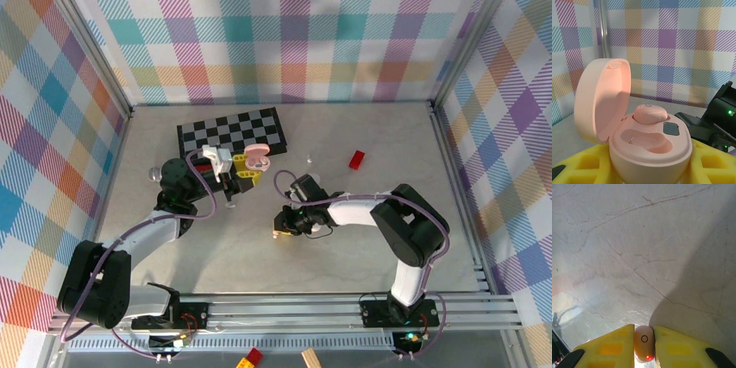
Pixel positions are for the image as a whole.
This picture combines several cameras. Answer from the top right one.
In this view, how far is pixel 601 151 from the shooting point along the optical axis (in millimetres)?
70

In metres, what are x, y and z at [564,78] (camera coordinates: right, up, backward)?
(-0.325, 0.057, -0.625)

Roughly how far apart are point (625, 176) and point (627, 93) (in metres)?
0.054

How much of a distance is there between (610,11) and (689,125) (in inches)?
30.38

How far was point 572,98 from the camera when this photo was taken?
67.8 cm

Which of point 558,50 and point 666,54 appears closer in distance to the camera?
point 558,50

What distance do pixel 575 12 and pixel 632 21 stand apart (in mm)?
256

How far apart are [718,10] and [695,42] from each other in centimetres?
15.2

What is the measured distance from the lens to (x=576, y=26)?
65.2 centimetres

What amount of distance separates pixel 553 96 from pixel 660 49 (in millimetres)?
511

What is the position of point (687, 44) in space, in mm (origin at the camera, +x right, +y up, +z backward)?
(205, 223, -694)

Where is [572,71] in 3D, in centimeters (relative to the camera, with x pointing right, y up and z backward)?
(-31.0, 8.9, -66.3)

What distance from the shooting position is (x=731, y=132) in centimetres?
21.5

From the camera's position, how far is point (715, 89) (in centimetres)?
71.8

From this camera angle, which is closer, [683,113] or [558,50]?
[683,113]

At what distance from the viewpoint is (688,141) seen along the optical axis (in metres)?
0.069

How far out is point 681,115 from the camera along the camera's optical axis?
20.3 centimetres

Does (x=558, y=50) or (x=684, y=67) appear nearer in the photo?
(x=558, y=50)

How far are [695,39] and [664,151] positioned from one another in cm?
70.4

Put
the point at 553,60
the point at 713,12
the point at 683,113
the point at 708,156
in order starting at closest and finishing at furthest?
the point at 708,156 → the point at 683,113 → the point at 553,60 → the point at 713,12

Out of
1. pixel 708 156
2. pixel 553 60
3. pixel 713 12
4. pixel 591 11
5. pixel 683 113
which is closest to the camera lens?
pixel 708 156

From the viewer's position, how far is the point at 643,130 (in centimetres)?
7.7

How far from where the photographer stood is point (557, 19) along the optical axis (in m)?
0.564
